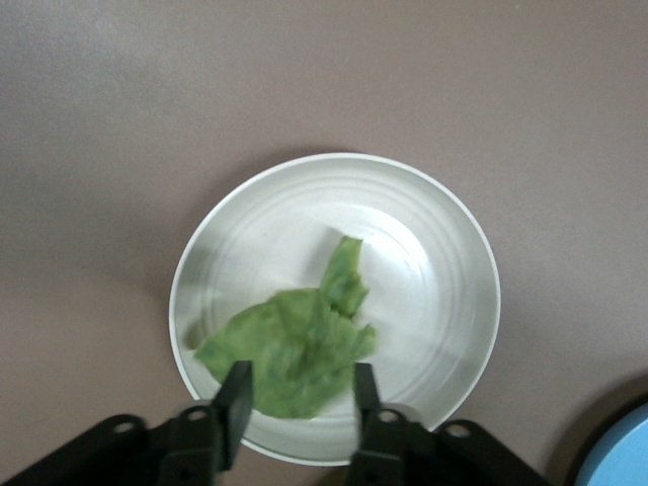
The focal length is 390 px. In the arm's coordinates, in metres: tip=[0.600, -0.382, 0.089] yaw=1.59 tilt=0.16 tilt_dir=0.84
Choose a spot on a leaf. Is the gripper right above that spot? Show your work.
Leaf: at (289, 349)
Spot straight below the gripper: (295, 334)
Offset right in the picture ≈ -0.004 m
Offset up in the picture ≈ -0.009 m
Picture right, in the arm's axes = (cos(yaw), sin(yaw)) = (cos(1.59), sin(1.59)) = (-0.019, 1.000)
Picture up, in the arm's axes = (-sin(yaw), cos(yaw)) = (-1.000, -0.019)
Move = offset right · picture right + offset up · picture up = -0.004 · (-0.019, 1.000) + (-0.009) · (-1.000, -0.019) = (0.009, -0.004) m
New position = tip + move = (0.600, -0.382) + (0.009, -0.004) = (0.609, -0.386) m
Distance to move = √(0.009² + (-0.004)²) = 0.010 m
Lined up (within 0.02 m)? 0.010 < 0.02, so yes
